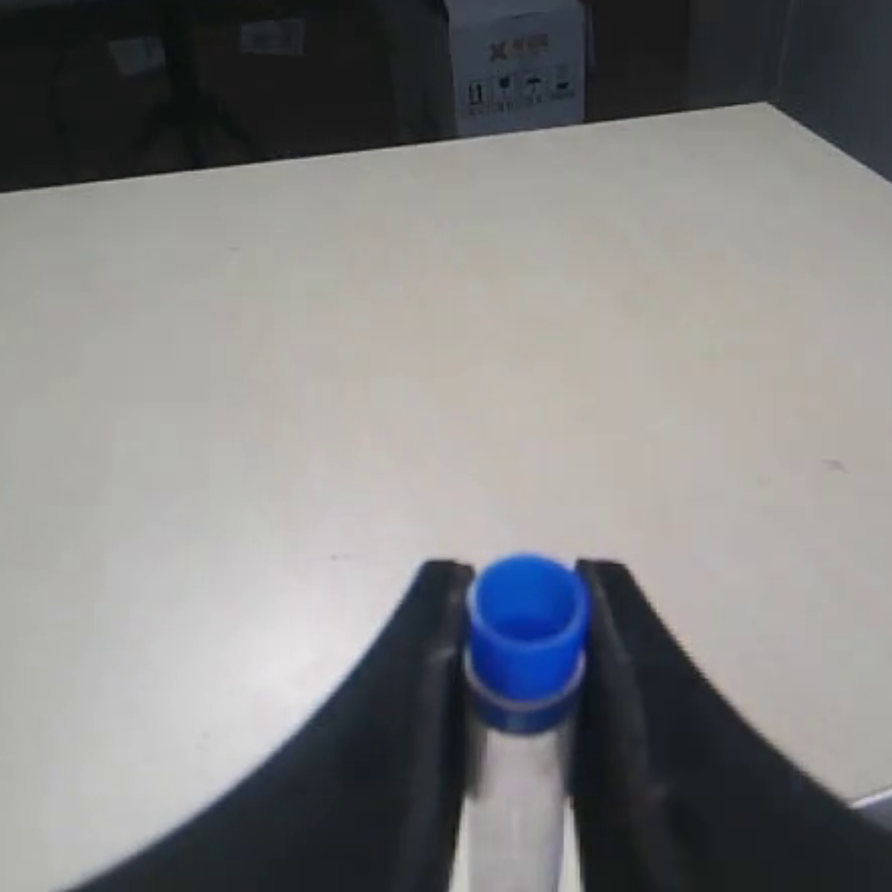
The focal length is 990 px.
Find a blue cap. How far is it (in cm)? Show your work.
Pixel: (528, 605)
Edges: (528, 556), (528, 701)
Span in pixels = 701 − 556 = 145 px
True span ≈ 1.5 cm
Distance from the camera = focal length × true span / span in pixels = 990 × 1.5 / 145 = 10.2 cm
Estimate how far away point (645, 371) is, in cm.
47.5
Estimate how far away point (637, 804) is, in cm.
7.1
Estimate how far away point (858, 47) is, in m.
1.253
